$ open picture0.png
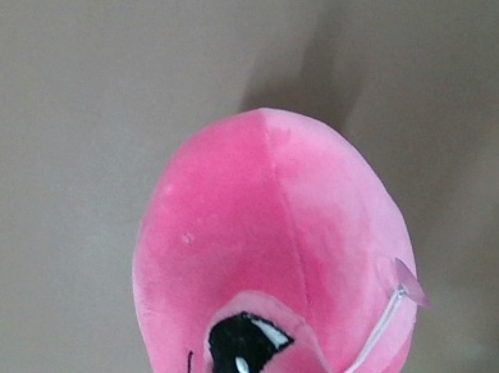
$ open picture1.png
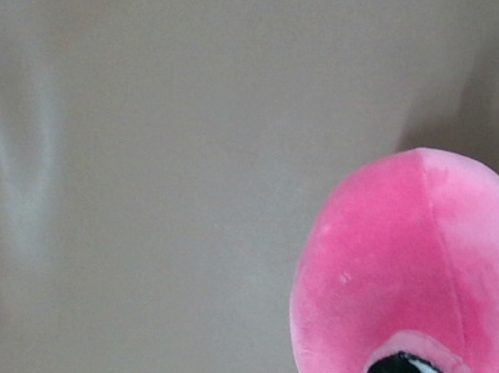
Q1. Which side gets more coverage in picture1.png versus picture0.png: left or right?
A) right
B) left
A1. B

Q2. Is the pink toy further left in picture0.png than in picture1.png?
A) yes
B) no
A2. A

